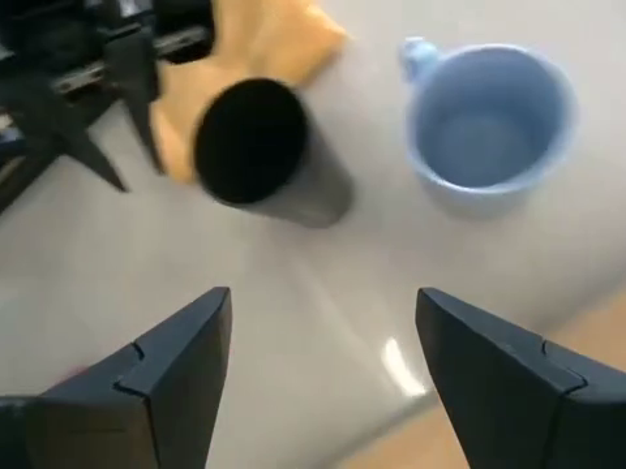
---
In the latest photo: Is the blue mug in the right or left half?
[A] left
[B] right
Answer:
[B] right
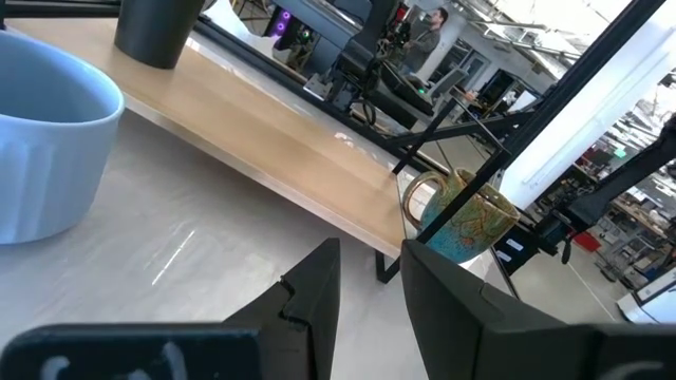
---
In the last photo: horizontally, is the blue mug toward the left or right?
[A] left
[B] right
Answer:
[A] left
